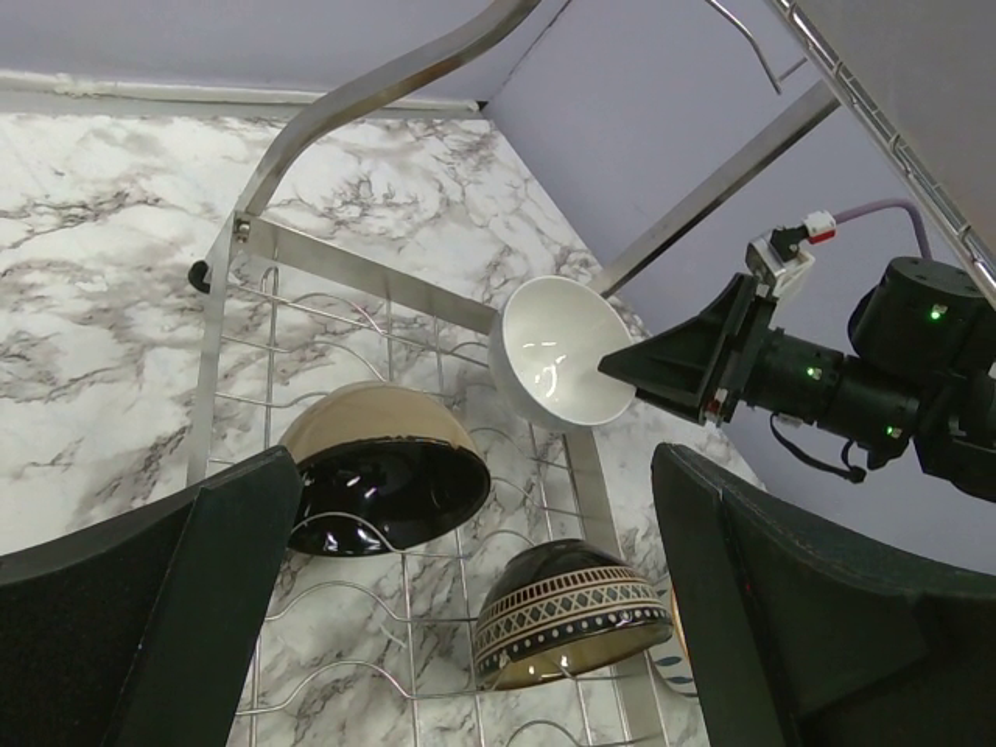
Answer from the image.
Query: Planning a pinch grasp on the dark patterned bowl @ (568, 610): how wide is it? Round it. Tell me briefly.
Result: My estimate is 10 centimeters.
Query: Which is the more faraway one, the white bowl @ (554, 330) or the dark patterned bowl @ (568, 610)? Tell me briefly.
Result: Probably the white bowl.
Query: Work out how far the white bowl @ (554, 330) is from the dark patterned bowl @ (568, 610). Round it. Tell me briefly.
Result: It comes to 21 centimeters.
